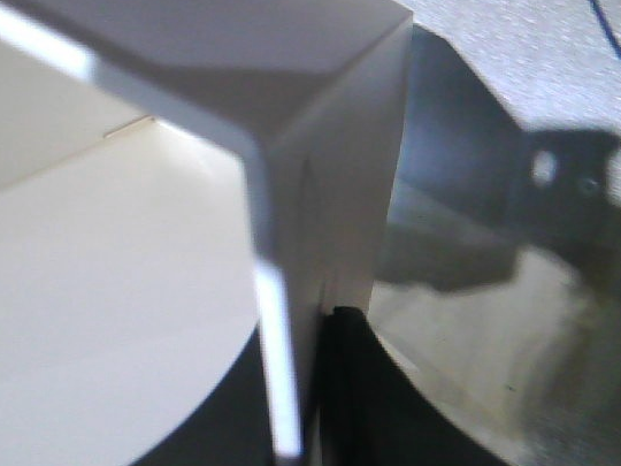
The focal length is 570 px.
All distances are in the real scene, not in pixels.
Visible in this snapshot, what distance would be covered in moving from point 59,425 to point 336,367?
0.629 feet

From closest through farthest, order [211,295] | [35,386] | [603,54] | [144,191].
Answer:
[35,386] → [211,295] → [144,191] → [603,54]

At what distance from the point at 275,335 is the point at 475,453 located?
0.030 metres

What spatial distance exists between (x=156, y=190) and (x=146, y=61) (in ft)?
1.258

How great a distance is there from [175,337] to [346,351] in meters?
0.212

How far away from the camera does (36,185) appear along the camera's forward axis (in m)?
0.412

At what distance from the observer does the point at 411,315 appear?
28.03 inches

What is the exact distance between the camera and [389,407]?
0.087 metres

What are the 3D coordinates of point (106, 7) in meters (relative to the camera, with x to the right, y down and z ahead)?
(-0.033, -0.036, 0.090)

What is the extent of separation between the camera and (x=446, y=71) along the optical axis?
649mm

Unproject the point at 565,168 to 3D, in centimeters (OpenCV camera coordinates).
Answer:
(28.1, -7.1, 63.2)

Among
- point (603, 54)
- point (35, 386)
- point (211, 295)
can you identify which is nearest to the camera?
point (35, 386)

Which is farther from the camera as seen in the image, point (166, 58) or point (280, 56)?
point (280, 56)

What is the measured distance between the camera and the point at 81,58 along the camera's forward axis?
2.82 inches

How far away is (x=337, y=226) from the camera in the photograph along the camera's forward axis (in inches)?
5.33

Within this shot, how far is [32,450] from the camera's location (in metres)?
0.236

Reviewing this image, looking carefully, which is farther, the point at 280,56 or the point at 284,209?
the point at 280,56

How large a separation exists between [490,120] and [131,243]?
1.458 ft

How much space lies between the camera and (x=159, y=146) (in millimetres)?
499

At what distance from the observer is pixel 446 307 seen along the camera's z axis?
69.6cm

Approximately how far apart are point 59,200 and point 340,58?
33.5 centimetres

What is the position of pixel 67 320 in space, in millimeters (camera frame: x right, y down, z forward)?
(-123, 44, 294)

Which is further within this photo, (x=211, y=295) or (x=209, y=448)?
(x=211, y=295)
